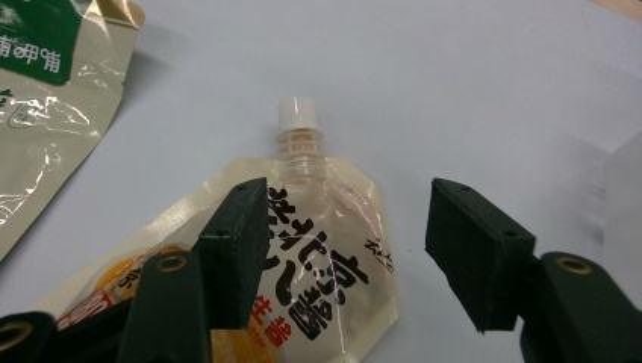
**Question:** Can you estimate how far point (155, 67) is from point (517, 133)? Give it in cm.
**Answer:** approx. 20.5cm

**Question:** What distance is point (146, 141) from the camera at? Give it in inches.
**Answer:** approx. 6.1in

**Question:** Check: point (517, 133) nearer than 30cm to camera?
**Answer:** yep

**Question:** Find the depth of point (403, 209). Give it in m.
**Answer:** approx. 0.155m

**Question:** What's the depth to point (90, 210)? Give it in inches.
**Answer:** approx. 5.3in

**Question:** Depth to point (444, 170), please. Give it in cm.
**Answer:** approx. 16.9cm

